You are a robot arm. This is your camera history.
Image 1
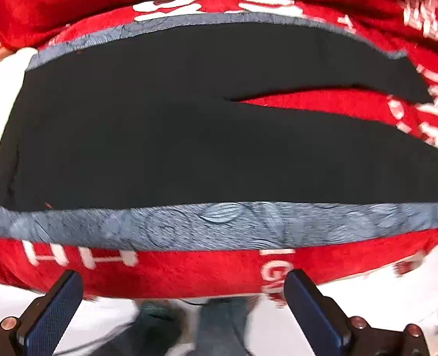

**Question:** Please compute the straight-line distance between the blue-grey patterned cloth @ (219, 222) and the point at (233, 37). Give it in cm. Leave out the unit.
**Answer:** 26.4

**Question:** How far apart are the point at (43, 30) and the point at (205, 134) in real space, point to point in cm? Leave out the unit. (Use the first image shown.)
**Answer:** 46.1

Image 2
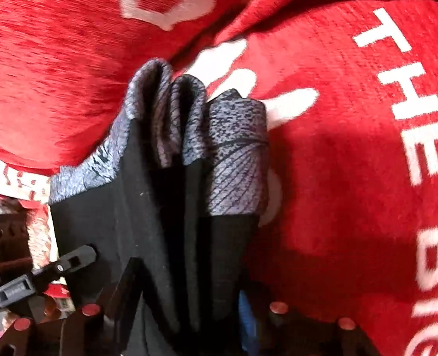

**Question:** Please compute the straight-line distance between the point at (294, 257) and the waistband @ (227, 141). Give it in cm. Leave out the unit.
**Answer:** 8.7

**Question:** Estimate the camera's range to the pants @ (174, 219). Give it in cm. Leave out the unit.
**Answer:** 9.7

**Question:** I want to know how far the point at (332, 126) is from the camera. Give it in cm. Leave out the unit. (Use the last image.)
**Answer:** 12.8

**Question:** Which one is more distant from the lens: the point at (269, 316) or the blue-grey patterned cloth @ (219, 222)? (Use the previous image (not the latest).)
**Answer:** point at (269, 316)

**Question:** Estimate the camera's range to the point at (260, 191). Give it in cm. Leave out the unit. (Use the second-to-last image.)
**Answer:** 26.0

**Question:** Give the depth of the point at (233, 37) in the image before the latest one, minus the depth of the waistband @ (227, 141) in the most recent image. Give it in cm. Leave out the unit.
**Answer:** 21.0

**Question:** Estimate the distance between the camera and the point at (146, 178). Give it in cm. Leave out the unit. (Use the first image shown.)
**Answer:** 25.7

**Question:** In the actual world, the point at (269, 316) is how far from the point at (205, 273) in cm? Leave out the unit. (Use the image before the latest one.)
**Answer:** 55.2

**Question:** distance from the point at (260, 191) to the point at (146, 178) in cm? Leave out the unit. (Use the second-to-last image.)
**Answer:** 12.7

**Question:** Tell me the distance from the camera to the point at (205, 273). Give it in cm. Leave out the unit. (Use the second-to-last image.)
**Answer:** 27.4

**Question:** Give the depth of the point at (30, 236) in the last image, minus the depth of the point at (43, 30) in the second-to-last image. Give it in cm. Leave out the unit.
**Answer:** 48.7

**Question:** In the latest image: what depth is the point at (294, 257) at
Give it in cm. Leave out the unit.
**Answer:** 13.7

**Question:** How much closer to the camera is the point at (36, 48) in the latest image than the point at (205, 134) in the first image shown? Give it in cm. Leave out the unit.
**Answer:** 13.5

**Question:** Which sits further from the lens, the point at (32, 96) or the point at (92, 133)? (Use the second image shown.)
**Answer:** point at (92, 133)

